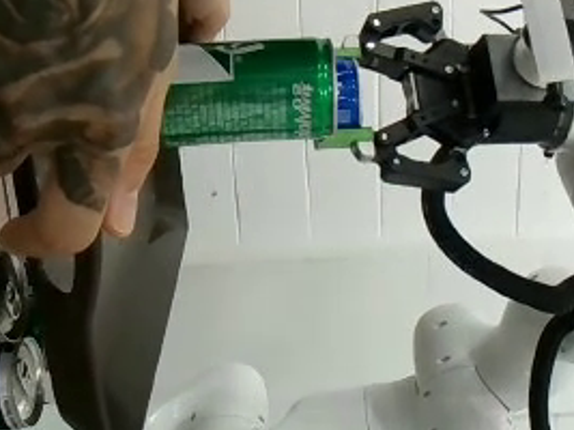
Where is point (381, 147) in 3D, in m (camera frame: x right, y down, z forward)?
(0.064, -0.047, 0.524)

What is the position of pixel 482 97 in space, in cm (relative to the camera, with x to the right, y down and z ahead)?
(13.2, -8.2, 51.7)

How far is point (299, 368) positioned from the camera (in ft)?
7.09

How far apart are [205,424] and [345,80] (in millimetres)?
588

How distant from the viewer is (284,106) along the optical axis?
0.50 m

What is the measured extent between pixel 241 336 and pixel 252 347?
0.144 ft

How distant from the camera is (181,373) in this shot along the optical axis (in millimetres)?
2167

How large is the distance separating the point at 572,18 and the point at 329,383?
1.80 meters

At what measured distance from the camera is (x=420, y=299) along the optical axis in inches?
83.12

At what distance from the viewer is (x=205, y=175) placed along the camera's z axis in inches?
79.74

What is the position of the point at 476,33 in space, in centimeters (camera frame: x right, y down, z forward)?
(48.6, -47.7, 194.5)

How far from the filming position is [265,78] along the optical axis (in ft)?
1.63

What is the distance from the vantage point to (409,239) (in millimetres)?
2081

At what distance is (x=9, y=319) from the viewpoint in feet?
1.34

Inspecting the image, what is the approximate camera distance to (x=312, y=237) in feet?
6.80
